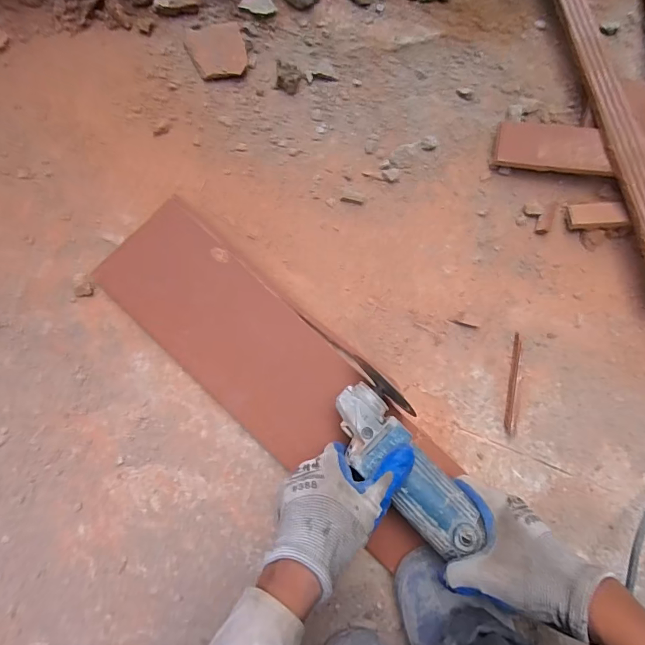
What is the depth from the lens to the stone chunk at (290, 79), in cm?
55.5
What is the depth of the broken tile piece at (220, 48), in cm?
56.8
